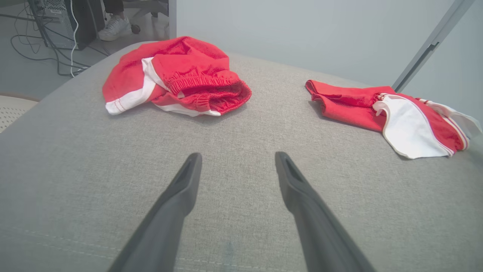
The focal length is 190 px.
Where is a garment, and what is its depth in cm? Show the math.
Location: (173, 73)
Opposite edges: (109, 74), (238, 77)
Size in the image = sqrt((238 - 109)^2 + (77 - 74)^2) = 129 px
Real size ≈ 17.4 cm
Depth = focal length * real size / size in the image = 190 * 17.4 / 129 = 25.6 cm
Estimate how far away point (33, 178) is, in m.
0.162
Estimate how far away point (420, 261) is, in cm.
18.3
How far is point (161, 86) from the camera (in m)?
0.238
